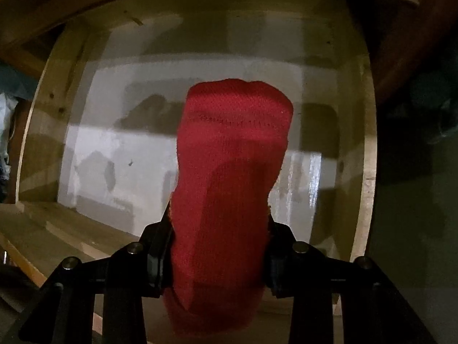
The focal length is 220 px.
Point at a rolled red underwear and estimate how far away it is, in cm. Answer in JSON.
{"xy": [232, 181], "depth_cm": 8.5}
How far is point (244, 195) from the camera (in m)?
0.084
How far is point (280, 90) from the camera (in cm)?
20.9
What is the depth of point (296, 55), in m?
0.212
